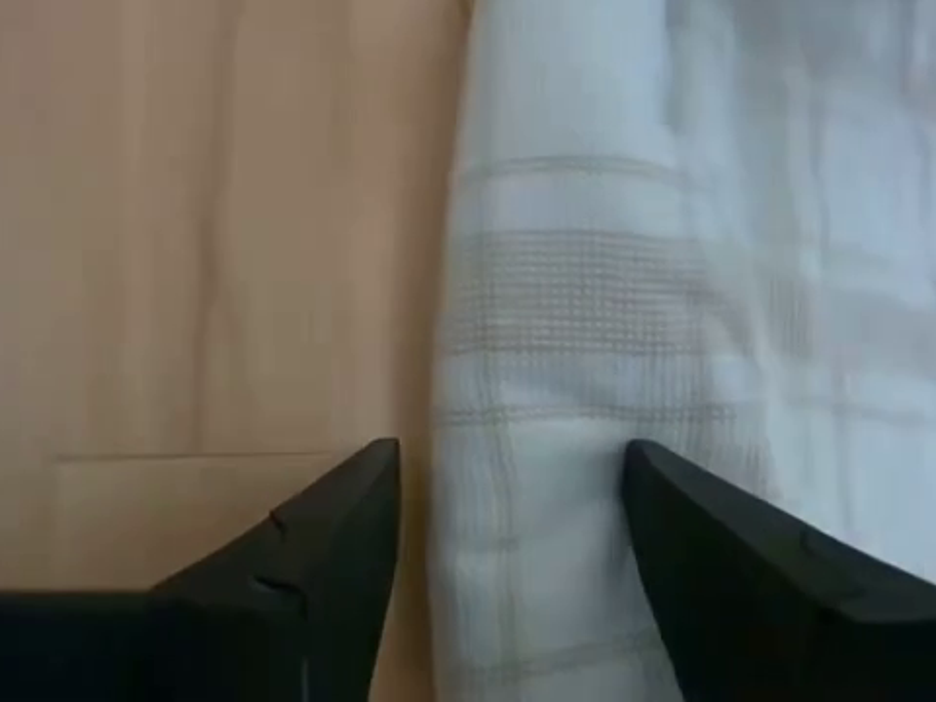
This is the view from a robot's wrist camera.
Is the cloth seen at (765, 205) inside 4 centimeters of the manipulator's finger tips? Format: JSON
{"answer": false}
